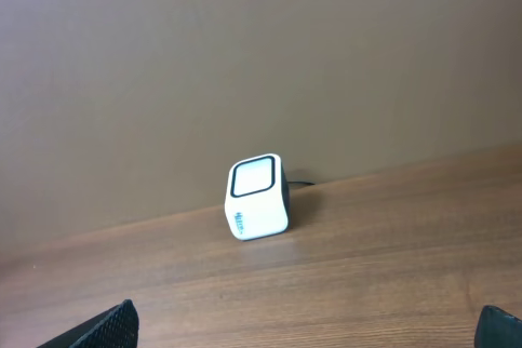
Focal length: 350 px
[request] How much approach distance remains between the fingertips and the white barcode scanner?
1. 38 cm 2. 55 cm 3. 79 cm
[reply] 1.
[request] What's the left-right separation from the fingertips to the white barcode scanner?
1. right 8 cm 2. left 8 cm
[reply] 2.
